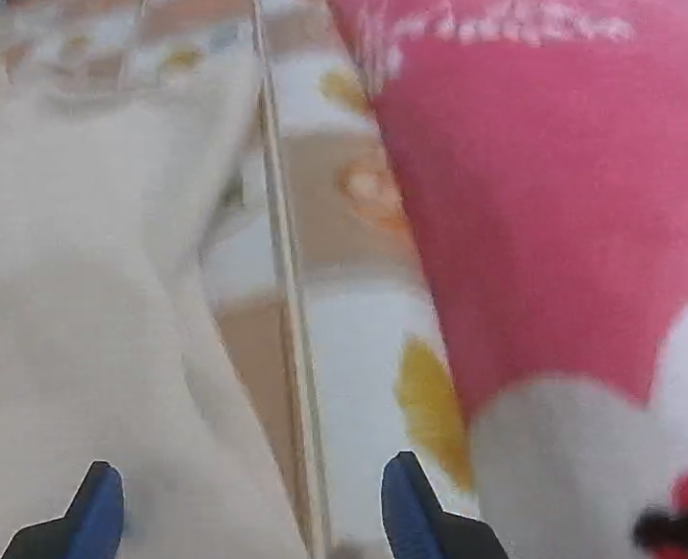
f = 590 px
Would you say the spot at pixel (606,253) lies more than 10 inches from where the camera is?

no

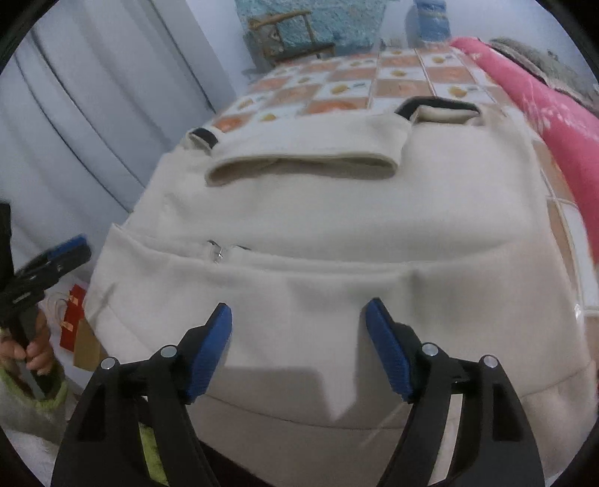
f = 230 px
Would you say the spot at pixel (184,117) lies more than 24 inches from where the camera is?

yes

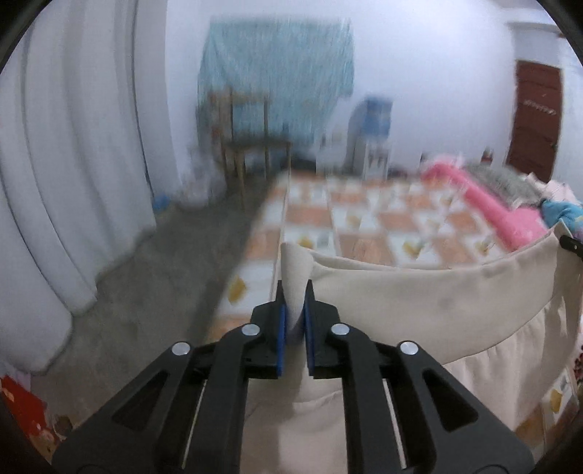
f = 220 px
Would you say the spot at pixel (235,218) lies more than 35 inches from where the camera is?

yes

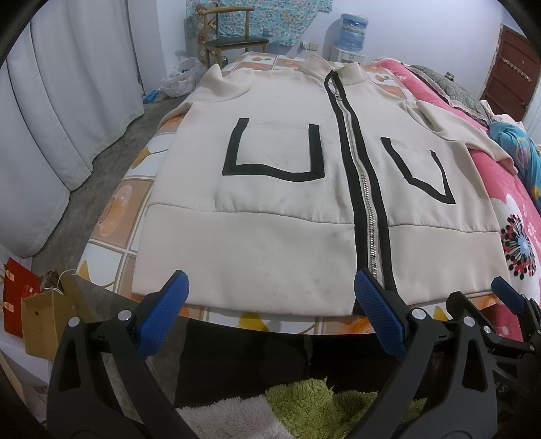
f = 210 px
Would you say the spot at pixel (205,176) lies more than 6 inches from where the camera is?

yes

